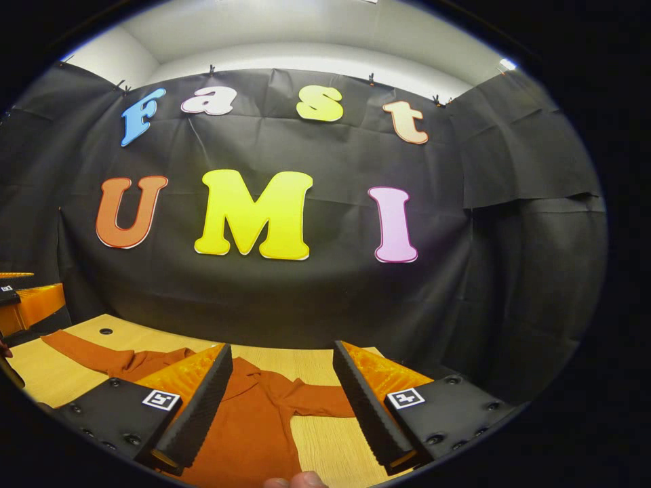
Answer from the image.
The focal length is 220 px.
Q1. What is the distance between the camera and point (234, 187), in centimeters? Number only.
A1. 64.0

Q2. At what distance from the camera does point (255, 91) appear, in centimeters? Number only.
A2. 70.6

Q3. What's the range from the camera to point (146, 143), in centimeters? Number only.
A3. 53.5

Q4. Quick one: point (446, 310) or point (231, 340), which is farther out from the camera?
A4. point (446, 310)

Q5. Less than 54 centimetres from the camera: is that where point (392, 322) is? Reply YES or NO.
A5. NO

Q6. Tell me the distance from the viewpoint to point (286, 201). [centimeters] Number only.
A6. 68.0

